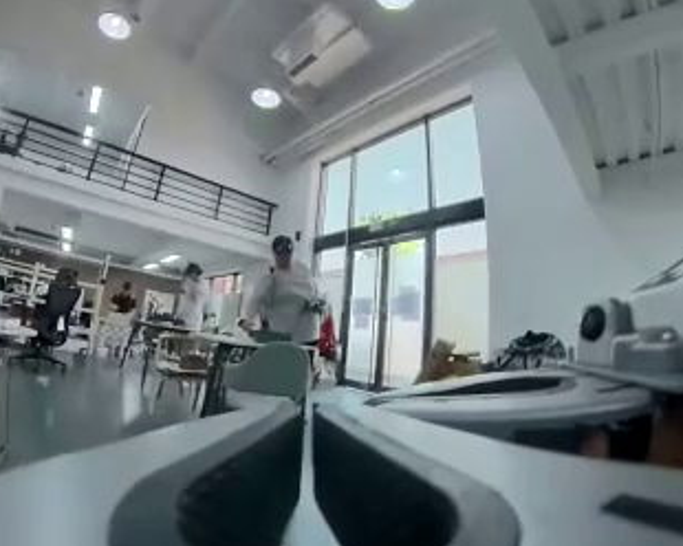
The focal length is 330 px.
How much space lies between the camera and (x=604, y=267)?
8.891 ft

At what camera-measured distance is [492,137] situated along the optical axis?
3.697 m

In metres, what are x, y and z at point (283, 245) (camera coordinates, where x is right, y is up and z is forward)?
(-0.457, 0.214, 2.558)

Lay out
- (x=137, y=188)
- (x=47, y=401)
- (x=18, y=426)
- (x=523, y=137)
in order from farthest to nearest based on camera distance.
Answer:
1. (x=137, y=188)
2. (x=523, y=137)
3. (x=47, y=401)
4. (x=18, y=426)

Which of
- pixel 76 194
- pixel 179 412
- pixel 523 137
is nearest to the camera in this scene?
pixel 179 412

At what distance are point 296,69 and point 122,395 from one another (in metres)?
4.660

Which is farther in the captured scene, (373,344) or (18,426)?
(373,344)

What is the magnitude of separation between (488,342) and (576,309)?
3.152 feet

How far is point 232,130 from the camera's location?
20.785ft

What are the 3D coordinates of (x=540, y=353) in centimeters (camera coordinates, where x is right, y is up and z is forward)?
(162.9, -67.4, 252.5)

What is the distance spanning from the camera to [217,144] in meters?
6.155

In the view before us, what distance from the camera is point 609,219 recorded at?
8.889 ft

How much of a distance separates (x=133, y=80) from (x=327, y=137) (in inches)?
153.79

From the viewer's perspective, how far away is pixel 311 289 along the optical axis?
262.9 centimetres

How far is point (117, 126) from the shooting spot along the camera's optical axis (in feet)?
19.461

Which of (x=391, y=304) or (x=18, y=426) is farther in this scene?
(x=391, y=304)

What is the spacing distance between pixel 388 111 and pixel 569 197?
10.078 ft

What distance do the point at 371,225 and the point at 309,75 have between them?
278.3 cm

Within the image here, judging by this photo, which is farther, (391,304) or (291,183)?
(291,183)

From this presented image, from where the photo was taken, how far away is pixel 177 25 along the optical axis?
14.581ft

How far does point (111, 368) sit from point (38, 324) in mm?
1334

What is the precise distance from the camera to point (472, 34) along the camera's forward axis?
3652 millimetres

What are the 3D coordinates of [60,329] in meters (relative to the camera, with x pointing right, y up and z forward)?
(-2.957, -0.670, 2.815)
